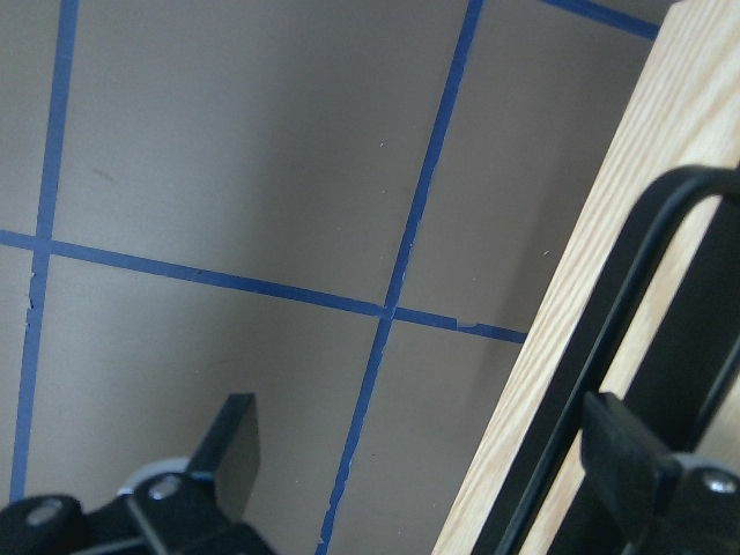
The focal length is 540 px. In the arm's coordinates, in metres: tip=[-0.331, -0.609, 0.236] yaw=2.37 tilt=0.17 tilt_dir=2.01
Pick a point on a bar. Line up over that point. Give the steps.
Bar: pixel (578, 392)
Where the gripper would land: (350, 245)
Gap right in the picture ≈ 0.036 m
Gap up in the picture ≈ 0.014 m (as if seen from straight overhead; perspective puts the point's pixel below the landing spot)
Picture right, in the arm's axes = (cos(yaw), sin(yaw)) = (cos(2.37), sin(2.37)) = (-0.717, 0.697)
Picture up, in the arm's axes = (-sin(yaw), cos(yaw)) = (-0.697, -0.717)
Move = gap right × picture right + gap up × picture up = 0.036 × (-0.717, 0.697) + 0.014 × (-0.697, -0.717) = (-0.036, 0.015) m
Goal = tip + move = (-0.331, -0.609) + (-0.036, 0.015) = (-0.367, -0.594) m
Length of the move = √((-0.036)² + 0.015²) = 0.039 m
Already lined up (within 0.02 m)? 0.039 ≥ 0.02, so no
